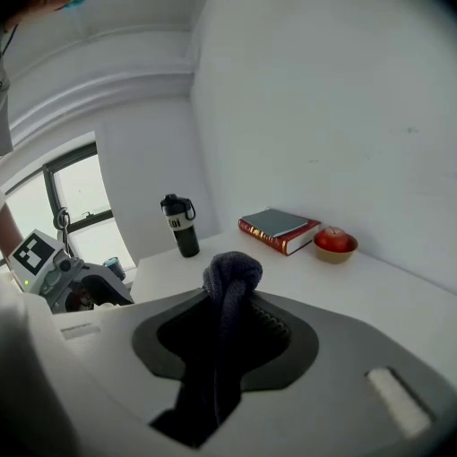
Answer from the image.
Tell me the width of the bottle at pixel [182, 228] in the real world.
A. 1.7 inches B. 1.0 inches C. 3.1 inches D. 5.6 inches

C

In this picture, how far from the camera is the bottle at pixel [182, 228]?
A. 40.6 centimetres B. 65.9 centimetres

A

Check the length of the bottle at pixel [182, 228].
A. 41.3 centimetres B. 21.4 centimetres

B

